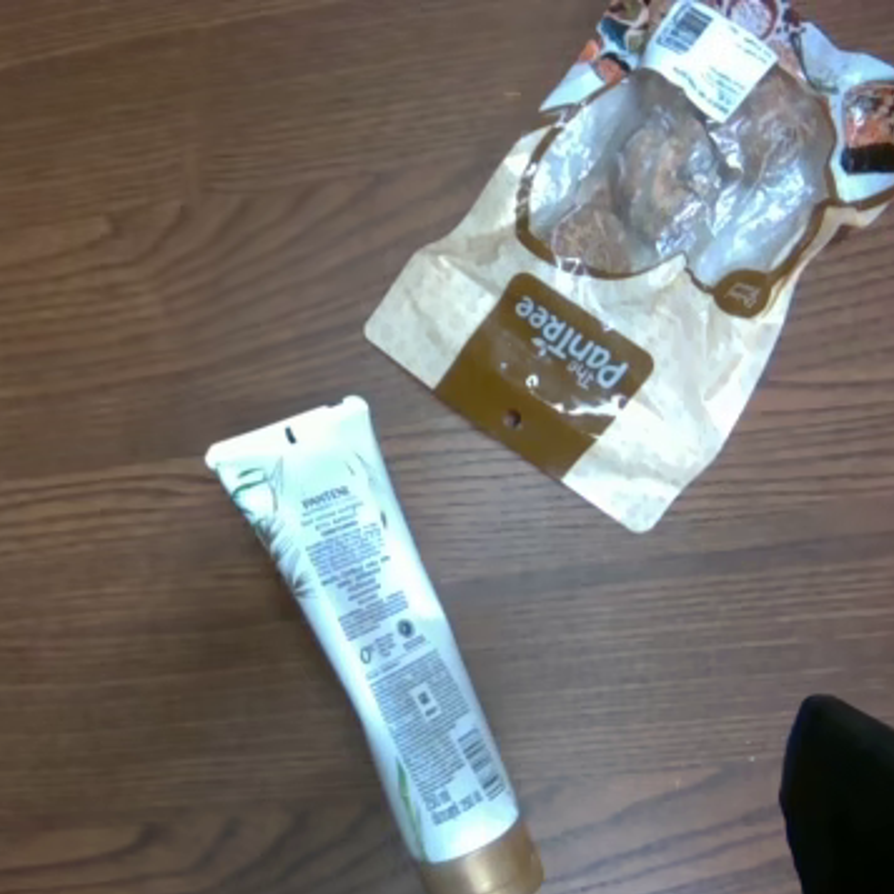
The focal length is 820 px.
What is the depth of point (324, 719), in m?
0.36
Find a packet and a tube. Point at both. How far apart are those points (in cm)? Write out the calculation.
Packet: pixel (582, 316), depth ≈ 35.5 cm
Tube: pixel (304, 477), depth ≈ 34.5 cm
Offset in the image plane ≈ 13.9 cm
Depth offset = 35.5 - 34.5 = 1.0 cm
Distance = sqrt(offset in the image plane^2 + depth offset^2) = sqrt(13.9^2 + 1.0^2) = 13.9 cm
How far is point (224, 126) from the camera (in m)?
0.40
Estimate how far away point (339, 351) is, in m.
0.38
